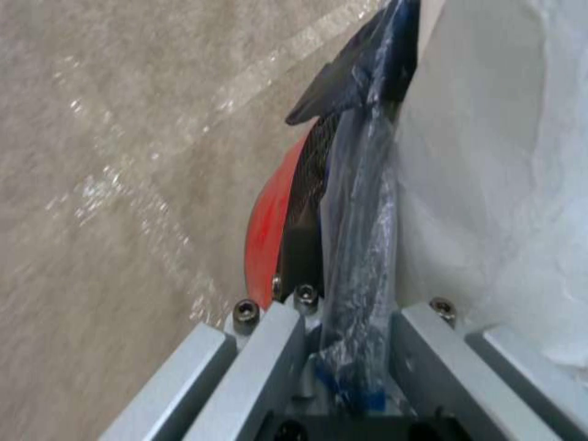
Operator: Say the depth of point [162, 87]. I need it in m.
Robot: 0.484 meters.
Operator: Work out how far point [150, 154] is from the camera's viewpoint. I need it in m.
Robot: 0.442 meters.
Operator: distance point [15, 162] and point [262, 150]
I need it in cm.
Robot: 32.8 centimeters.
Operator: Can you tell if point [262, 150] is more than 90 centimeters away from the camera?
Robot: No.
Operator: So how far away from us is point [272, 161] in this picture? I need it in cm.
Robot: 50.1 centimeters.
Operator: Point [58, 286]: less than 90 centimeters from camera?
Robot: Yes.
